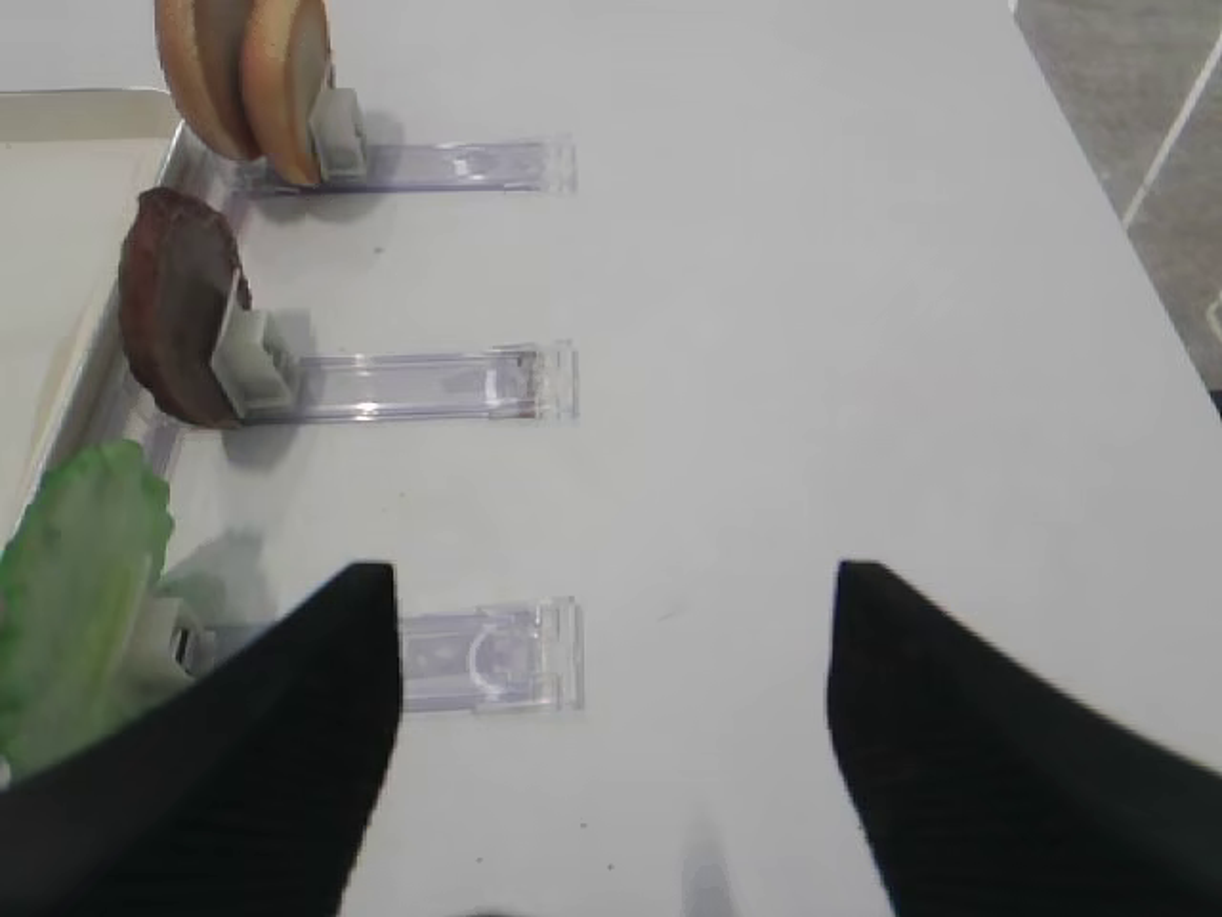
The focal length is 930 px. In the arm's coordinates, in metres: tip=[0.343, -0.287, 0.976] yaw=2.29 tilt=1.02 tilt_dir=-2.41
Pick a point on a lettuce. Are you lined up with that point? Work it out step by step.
Lettuce: at (77, 595)
Where the gripper would land if lowered vertically: (625, 907)
Error right in the picture ≈ -0.150 m
Error up in the picture ≈ 0.065 m
Picture right, in the arm's axes = (cos(yaw), sin(yaw)) = (cos(2.29), sin(2.29)) = (-0.659, 0.752)
Picture up, in the arm's axes = (-sin(yaw), cos(yaw)) = (-0.752, -0.659)
Move = error right * picture right + error up * picture up = -0.150 * (-0.659, 0.752) + 0.065 * (-0.752, -0.659) = (0.050, -0.156) m
Goal = tip + move = (0.343, -0.287) + (0.050, -0.156) = (0.393, -0.443) m
Length of the move = sqrt(0.050^2 + (-0.156)^2) = 0.164 m
Lined up (within 0.02 m)? 0.164 >= 0.02, so no
